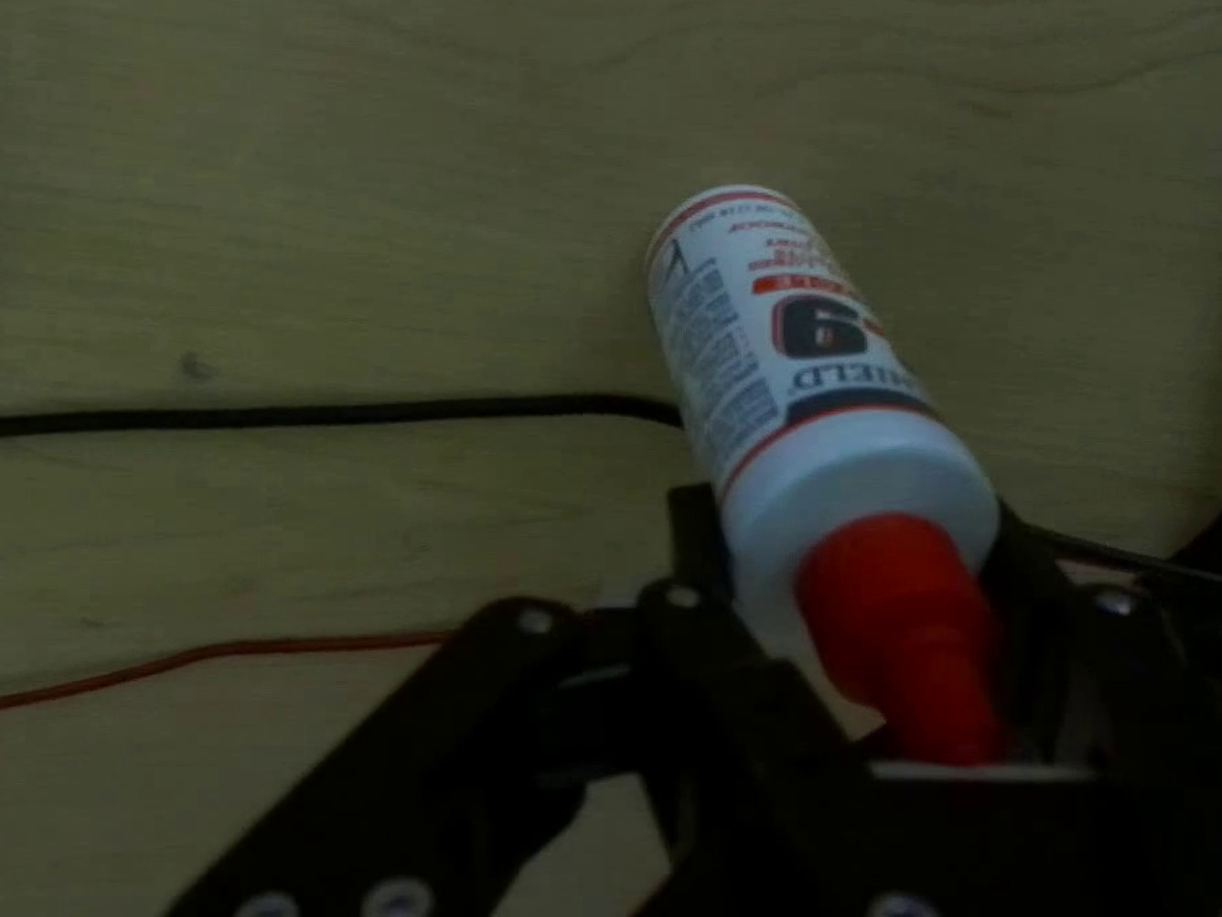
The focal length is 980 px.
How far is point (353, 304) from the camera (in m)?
0.218
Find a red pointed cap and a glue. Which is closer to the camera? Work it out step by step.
Red pointed cap: pixel (905, 624), depth ≈ 13.4 cm
Glue: pixel (795, 333), depth ≈ 16.6 cm
Comparison: 13.4 < 16.6
Answer: red pointed cap
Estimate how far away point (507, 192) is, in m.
0.210
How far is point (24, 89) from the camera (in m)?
0.184
